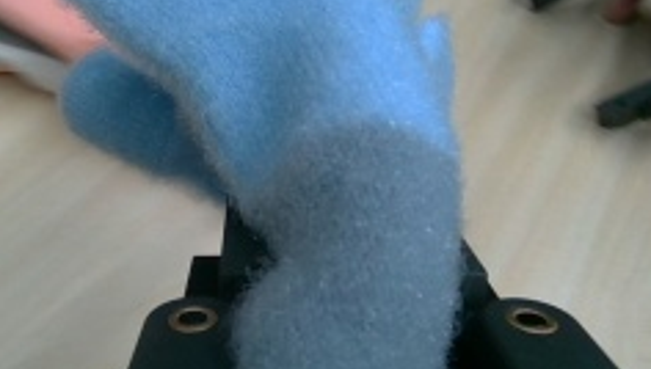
Tell me the distance from the camera to point (359,323). Answer in centimeters. Round it. Write numbers in words.
seven centimetres
When you look at this picture and think about how far things are from the camera, which would you say is nearer, point (384,268) or point (75,309)?
point (384,268)
Tell me which of point (542,293) and point (282,64) is more distant from the lens.
point (542,293)
When you look at this photo, can you tell me which of the two, point (564,268) or point (26,364), is positioned farther away from the camera that took it?
point (564,268)
